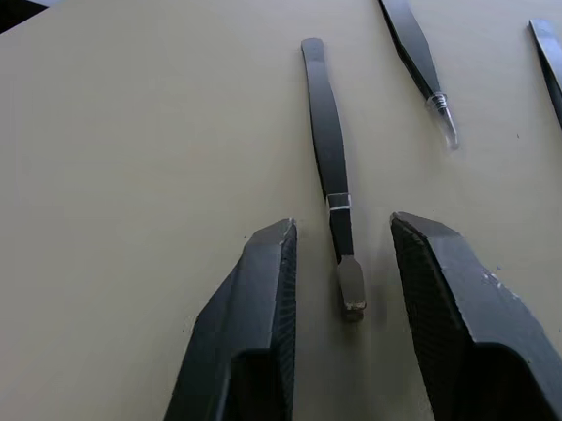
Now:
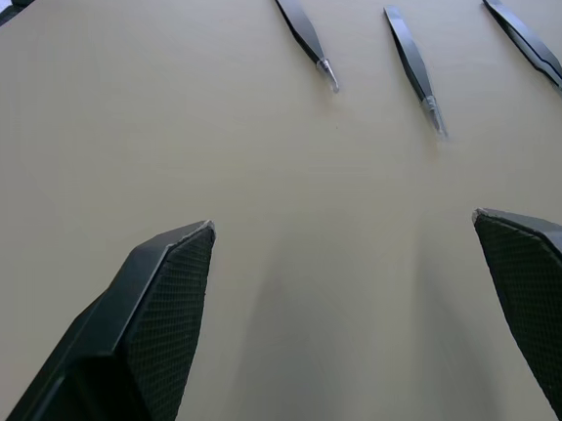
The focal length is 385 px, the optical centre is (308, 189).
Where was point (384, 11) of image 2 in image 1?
[529, 25]
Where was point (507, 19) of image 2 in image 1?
out of view
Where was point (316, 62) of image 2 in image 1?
[427, 96]
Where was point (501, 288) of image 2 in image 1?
on the gripper
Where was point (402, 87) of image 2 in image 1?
[555, 149]
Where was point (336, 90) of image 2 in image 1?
[455, 146]
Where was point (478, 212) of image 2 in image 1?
on the gripper
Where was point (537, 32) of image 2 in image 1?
out of view
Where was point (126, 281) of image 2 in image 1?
on the gripper
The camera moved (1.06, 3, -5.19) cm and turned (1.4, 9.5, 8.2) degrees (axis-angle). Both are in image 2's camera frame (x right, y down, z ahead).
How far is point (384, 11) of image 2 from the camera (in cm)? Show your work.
Same point in image 1: (529, 25)
Lens distortion: small
Without the rotation = (529, 25) rotated by (-1.4, -9.5, -8.2) degrees = (427, 24)
Shift in x = 427 - 384 = 43 px
Pixels from centre = 427 - 308 = 119 px
Depth = (focal length × move right - pixels from centre × move ahead) / shift = (385 × 1.06 - 119 × (-5.19)) / 43 = (408.1 - (-617.61)) / 43 = 1025.71 / 43 = 23.9 cm
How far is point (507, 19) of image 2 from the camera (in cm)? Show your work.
Same point in image 1: out of view, so can't triangulate
Depth ≈ 23.0 cm
